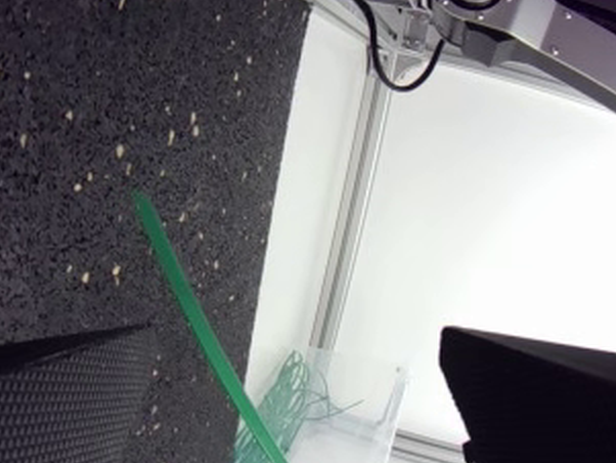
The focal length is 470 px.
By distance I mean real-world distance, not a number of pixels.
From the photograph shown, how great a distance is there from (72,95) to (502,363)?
0.158 metres

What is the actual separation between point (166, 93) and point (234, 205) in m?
0.123

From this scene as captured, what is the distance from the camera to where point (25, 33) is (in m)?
0.118

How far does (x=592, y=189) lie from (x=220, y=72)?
2.137 ft

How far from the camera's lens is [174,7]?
0.613 feet

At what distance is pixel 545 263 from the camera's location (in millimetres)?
706

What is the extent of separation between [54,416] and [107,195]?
14.0cm

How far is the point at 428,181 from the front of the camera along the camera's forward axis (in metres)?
0.732

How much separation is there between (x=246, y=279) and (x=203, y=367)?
0.082 m

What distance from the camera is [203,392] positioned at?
0.353m

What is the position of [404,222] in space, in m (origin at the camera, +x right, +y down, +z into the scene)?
(0.159, -0.015, 0.762)

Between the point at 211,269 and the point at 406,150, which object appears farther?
the point at 406,150

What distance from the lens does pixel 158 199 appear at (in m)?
0.226

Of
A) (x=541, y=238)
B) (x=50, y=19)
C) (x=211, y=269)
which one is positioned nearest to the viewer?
(x=50, y=19)

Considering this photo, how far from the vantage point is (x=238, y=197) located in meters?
0.320

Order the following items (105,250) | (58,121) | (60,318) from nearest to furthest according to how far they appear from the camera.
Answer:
(58,121)
(60,318)
(105,250)

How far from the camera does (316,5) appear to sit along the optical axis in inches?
13.77

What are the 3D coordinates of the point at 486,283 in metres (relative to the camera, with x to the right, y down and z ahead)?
(0.301, 0.090, 0.746)

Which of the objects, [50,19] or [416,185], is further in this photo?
[416,185]

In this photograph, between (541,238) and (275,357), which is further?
(541,238)

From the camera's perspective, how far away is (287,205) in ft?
1.577

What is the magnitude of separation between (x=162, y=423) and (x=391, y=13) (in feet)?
1.719

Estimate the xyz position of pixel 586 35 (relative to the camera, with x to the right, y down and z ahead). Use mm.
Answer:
(190, -131, 255)
